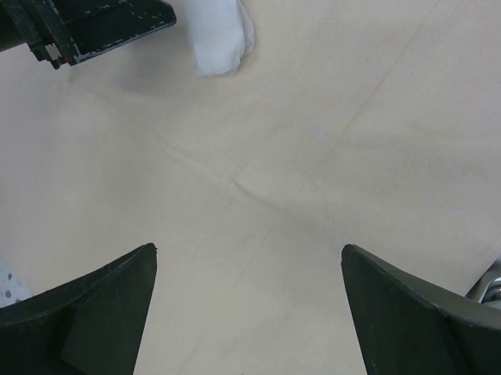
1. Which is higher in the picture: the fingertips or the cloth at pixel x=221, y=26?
the cloth at pixel x=221, y=26
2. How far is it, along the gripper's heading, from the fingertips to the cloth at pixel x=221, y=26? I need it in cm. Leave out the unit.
22.8
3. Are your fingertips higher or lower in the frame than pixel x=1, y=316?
higher
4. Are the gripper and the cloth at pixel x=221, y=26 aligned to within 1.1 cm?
no
